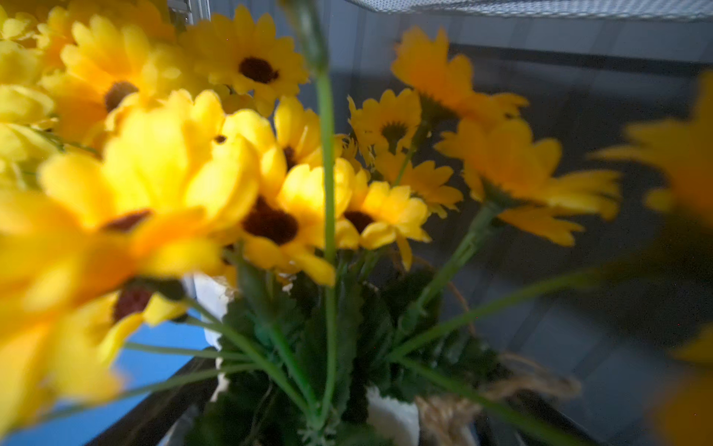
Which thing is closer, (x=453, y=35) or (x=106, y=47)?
(x=106, y=47)

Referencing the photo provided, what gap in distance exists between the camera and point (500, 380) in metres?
0.075

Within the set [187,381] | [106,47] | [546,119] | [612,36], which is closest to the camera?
[187,381]

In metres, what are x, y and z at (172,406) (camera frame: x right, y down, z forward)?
(-0.049, 0.049, 0.070)

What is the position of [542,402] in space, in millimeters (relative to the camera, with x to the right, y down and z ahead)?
(51, 45, 66)

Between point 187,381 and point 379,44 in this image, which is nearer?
point 187,381

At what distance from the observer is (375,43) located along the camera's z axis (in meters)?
0.299

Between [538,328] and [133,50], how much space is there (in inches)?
16.50

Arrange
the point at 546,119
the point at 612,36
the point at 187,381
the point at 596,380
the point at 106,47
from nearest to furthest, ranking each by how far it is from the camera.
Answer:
the point at 187,381 → the point at 106,47 → the point at 612,36 → the point at 546,119 → the point at 596,380

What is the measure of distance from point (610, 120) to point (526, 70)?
74mm

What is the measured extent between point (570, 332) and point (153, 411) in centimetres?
37.6

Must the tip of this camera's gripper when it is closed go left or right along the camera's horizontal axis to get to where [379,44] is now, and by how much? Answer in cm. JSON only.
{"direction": "right", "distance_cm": 3.8}

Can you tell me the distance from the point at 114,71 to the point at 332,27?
28.9 cm

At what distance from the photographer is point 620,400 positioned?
0.898 ft

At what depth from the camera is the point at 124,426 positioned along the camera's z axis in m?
0.060

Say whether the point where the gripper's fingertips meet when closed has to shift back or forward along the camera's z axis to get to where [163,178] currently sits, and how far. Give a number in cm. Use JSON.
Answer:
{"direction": "back", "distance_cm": 3.7}

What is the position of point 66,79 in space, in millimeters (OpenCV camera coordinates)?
(-118, -54, 104)

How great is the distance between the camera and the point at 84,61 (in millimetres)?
104

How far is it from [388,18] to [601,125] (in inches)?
8.84

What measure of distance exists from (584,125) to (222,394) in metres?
0.299

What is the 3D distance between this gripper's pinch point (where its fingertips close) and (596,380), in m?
0.356

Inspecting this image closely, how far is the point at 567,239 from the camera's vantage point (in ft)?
0.240

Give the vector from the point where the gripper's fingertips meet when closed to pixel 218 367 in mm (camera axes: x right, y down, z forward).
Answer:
(-41, -7, -16)

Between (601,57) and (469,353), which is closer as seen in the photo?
(469,353)

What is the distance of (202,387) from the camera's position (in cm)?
8.3

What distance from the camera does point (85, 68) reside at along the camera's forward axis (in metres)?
0.105

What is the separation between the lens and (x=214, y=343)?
20.1cm
